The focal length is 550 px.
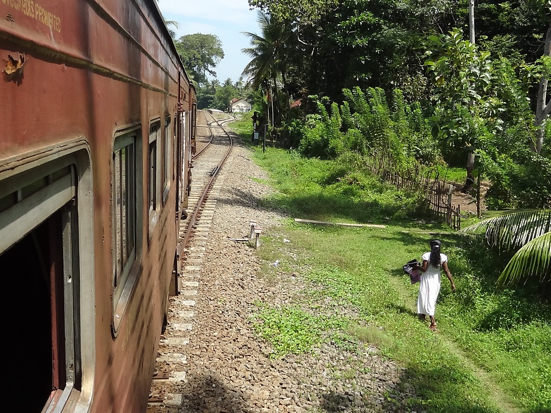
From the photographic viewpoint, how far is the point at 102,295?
91.9 inches

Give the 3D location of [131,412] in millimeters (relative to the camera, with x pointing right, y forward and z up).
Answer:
(-841, 3253, -1211)

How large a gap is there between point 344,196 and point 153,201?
36.8ft

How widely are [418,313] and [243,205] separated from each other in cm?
691

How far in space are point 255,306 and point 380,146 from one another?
1176 centimetres

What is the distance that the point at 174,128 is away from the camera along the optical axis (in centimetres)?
791

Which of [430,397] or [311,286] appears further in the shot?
[311,286]

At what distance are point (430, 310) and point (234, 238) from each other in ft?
14.3

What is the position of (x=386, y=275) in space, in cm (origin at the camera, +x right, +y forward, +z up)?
(180, 881, -112)

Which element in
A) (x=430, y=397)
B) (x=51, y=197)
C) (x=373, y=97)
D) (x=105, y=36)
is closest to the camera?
(x=51, y=197)

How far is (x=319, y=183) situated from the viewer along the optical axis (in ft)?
58.1

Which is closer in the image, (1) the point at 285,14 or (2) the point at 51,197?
(2) the point at 51,197

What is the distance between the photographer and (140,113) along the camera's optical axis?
3592mm

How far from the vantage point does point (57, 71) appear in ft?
5.42

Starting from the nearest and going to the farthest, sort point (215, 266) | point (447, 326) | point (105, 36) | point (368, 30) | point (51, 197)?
point (51, 197) → point (105, 36) → point (447, 326) → point (215, 266) → point (368, 30)

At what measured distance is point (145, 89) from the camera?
12.9ft

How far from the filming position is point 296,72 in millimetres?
31149

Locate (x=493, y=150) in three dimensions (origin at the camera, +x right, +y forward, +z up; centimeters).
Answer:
(395, 977, 101)

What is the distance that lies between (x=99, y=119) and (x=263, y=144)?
26.8 meters

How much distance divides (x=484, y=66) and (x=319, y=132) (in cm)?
1351

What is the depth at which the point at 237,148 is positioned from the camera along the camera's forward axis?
2800 cm

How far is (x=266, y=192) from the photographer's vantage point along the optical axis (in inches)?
617

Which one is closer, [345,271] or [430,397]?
[430,397]
